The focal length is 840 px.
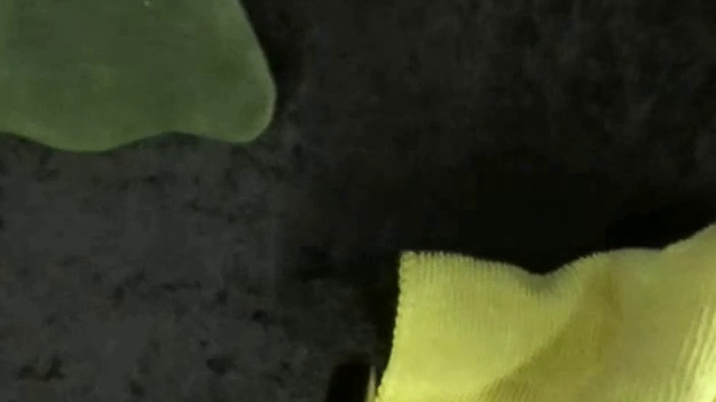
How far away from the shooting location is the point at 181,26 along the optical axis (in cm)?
15.8

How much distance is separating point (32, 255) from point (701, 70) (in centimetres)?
16.9

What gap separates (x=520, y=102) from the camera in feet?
0.68

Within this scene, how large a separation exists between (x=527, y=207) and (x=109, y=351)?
0.369 ft

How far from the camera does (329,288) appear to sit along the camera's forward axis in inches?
8.57

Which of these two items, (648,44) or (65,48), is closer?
(65,48)

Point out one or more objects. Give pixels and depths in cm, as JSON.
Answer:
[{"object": "crumpled yellow cloth", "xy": [614, 378], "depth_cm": 17.6}]

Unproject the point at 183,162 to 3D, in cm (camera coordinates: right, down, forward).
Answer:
(-4.0, -0.9, 20.2)

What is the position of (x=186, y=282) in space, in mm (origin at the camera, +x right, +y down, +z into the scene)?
(-42, 21, 213)

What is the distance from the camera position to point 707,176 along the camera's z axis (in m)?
0.22

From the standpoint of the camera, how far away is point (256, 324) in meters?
0.22

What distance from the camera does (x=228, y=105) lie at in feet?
0.56

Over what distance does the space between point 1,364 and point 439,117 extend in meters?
0.12

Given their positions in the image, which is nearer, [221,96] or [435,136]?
[221,96]

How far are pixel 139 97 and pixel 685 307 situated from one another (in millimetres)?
120

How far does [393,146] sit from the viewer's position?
0.678 ft

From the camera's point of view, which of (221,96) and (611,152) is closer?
(221,96)

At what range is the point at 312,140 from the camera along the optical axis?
20.4cm
